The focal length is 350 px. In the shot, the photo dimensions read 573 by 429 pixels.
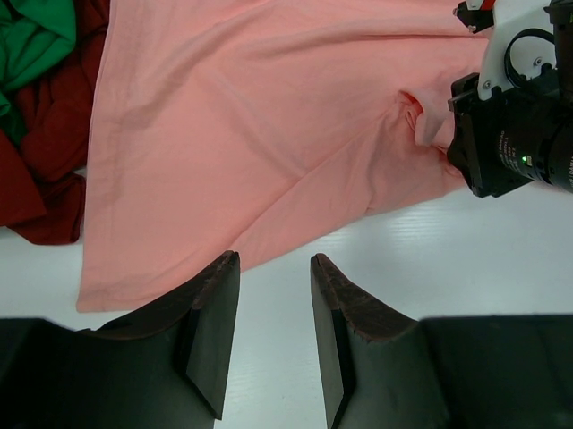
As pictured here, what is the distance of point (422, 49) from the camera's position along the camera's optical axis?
39.9 centimetres

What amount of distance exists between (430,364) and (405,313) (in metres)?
0.361

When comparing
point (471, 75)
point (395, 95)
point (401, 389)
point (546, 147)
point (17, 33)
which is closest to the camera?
point (401, 389)

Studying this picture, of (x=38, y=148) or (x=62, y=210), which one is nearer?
(x=38, y=148)

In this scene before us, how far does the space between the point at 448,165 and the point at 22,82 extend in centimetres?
41.6

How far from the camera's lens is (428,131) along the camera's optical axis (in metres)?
0.344

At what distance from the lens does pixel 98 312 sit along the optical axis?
0.332 m

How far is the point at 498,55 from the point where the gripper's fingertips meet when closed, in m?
0.208

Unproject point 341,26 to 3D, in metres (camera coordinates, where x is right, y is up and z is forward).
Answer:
(0.058, 0.216, 0.387)

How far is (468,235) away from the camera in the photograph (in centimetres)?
38.5

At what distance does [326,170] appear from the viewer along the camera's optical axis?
365mm

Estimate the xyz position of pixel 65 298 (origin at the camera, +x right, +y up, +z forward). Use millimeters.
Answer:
(-212, -75, 330)

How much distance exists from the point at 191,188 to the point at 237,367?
0.605 feet

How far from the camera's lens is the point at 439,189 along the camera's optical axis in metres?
0.383

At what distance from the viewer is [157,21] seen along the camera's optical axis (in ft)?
1.203

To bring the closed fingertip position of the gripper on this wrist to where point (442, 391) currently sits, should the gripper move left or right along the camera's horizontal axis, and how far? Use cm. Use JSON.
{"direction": "right", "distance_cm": 2.0}

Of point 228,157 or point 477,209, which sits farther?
point 477,209

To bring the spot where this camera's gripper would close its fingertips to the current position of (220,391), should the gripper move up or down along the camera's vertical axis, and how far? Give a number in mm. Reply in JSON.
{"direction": "down", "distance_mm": 38}

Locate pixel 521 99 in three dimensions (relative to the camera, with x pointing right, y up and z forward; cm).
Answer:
(15.6, 8.1, 23.3)

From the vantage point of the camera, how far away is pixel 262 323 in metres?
0.351

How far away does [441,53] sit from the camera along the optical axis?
40.2 cm

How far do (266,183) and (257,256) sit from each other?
0.248ft

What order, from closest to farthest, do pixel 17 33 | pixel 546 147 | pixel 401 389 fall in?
pixel 401 389 → pixel 546 147 → pixel 17 33

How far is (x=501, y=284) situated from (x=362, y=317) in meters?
0.380

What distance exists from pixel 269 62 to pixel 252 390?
34.0cm

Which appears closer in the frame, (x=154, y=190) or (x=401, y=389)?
(x=401, y=389)

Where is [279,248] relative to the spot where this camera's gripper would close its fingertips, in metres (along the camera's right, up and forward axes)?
(-0.004, -0.013, 0.206)
